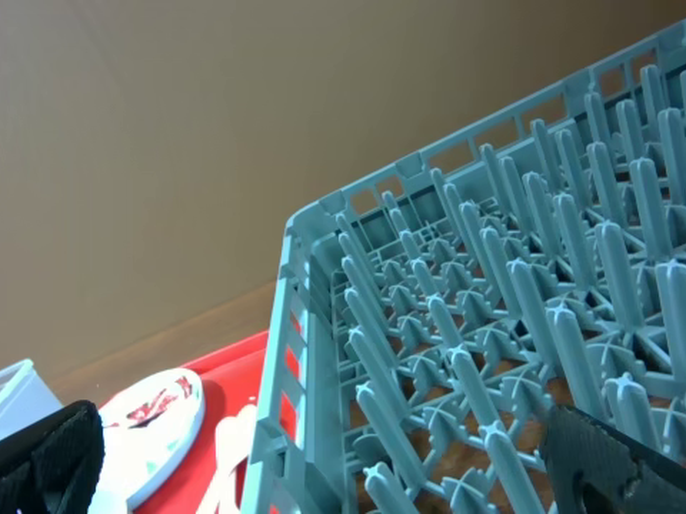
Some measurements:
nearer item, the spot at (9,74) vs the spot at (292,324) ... The spot at (292,324)
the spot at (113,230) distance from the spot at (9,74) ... 22.2 cm
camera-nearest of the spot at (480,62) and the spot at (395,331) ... The spot at (395,331)
